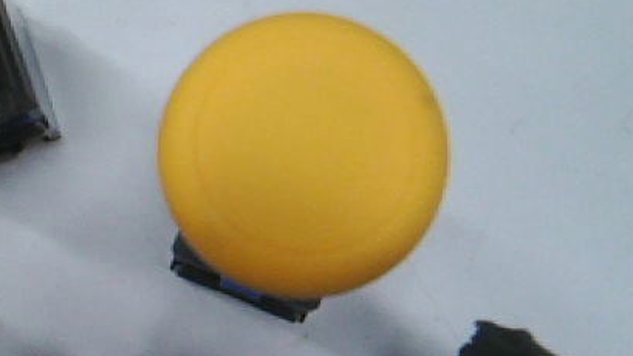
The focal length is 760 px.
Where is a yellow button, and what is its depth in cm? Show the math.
Pixel: (304, 136)
Opposite edges: (175, 219), (431, 90)
Apparent size = √((431 − 175)² + (219 − 90)²) = 287 px
True size ≈ 3.7 cm
Depth = focal length × true size / apparent size = 760 × 3.7 / 287 = 9.8 cm
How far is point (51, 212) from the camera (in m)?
0.17
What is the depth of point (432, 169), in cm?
9.8
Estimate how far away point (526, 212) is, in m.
0.17
